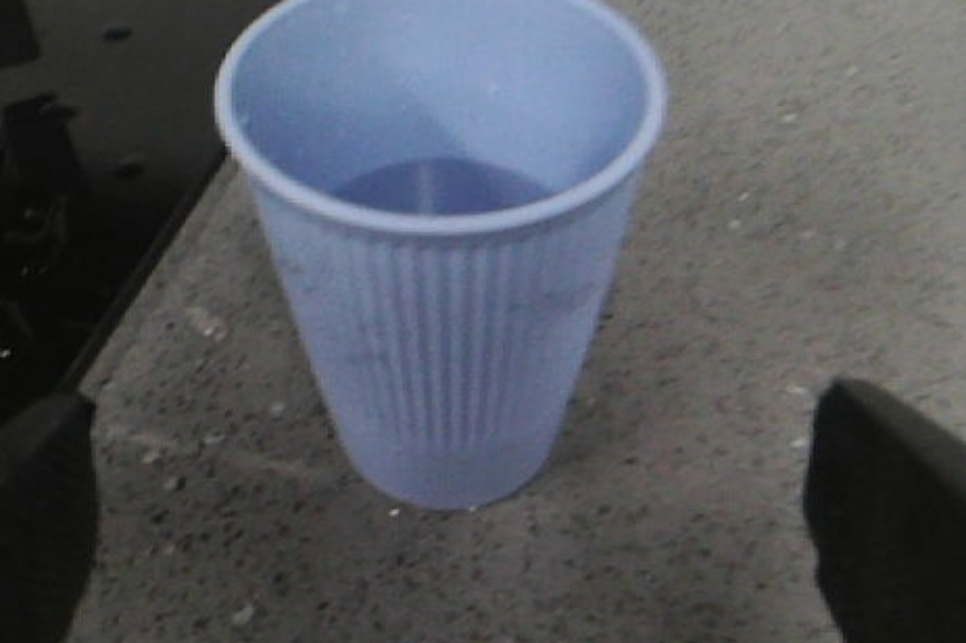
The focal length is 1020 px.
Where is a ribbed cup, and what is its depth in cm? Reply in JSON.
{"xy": [439, 228], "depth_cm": 16.2}
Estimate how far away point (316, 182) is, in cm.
21.8
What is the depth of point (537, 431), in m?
0.226
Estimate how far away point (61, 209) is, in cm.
31.0
